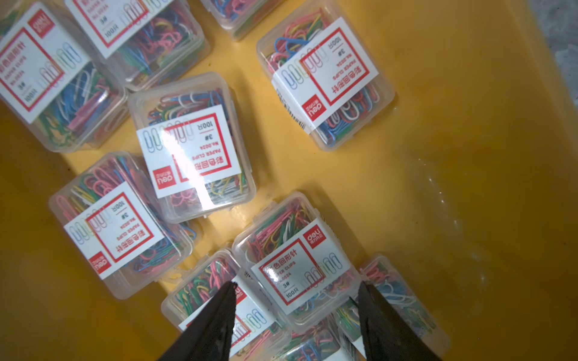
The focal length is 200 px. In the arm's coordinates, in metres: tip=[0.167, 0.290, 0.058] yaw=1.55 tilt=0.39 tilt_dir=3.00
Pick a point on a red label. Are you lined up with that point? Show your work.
Red label: at (314, 235)
Spot straight below the gripper: (292, 267)
Error right in the picture ≈ 0.013 m
Error up in the picture ≈ 0.018 m
Picture right, in the arm's axes = (cos(yaw), sin(yaw)) = (cos(1.55), sin(1.55)) = (0.021, 1.000)
Picture up, in the arm's axes = (-sin(yaw), cos(yaw)) = (-1.000, 0.021)
Move = error right × picture right + error up × picture up = 0.013 × (0.021, 1.000) + 0.018 × (-1.000, 0.021) = (-0.018, 0.013) m
Target = tip + move = (0.167, 0.290) + (-0.018, 0.013) = (0.149, 0.303) m
Distance to move = √((-0.018)² + 0.013²) = 0.022 m
Lined up (within 0.02 m)? 0.022 ≥ 0.02, so no
